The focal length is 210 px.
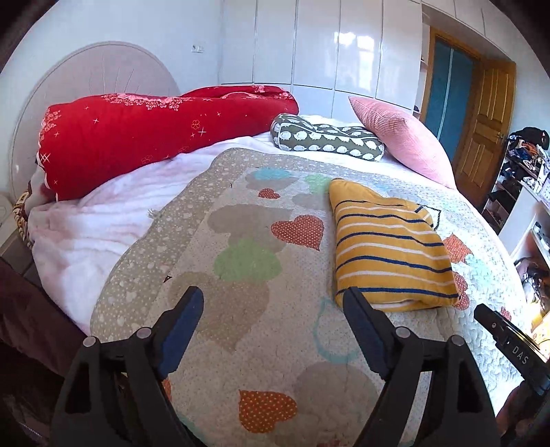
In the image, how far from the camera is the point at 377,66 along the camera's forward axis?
138.0 centimetres

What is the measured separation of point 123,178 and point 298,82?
1958 millimetres

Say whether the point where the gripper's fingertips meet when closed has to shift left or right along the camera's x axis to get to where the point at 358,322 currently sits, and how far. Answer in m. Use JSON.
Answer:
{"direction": "right", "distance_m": 0.041}

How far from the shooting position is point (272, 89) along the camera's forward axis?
3.930 feet

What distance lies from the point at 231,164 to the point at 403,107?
203.4 cm

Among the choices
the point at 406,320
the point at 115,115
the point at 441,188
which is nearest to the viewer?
the point at 406,320

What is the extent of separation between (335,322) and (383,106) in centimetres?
74.0

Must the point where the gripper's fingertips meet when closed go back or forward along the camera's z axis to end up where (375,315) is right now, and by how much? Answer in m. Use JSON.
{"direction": "back", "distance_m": 0.050}

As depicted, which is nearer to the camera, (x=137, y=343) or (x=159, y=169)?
(x=137, y=343)

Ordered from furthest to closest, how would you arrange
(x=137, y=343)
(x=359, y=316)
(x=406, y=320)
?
(x=406, y=320) > (x=359, y=316) > (x=137, y=343)

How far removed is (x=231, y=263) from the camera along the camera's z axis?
295 millimetres

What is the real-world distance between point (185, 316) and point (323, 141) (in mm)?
691

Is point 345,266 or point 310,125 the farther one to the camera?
point 310,125

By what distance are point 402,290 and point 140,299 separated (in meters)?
0.329

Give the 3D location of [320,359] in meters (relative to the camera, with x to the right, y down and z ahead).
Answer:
(0.050, 0.135, 0.190)

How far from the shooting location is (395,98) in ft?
5.020

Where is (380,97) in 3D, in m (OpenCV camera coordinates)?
(1.058, -1.321, 1.581)

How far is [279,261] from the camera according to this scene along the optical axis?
1.009ft

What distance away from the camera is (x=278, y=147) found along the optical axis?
2.237 ft

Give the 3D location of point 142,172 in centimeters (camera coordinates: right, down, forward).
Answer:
(-38.8, -17.6, 52.7)

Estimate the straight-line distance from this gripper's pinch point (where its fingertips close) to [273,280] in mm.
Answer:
150

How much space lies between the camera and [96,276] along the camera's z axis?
23.7 centimetres

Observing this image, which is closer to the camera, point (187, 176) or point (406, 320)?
point (406, 320)

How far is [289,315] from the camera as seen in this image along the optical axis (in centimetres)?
23.5

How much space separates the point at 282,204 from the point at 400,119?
0.421 meters

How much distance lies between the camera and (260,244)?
1.089ft

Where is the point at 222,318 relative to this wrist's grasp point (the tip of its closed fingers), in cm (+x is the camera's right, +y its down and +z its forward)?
(-5.7, 6.5, 9.3)
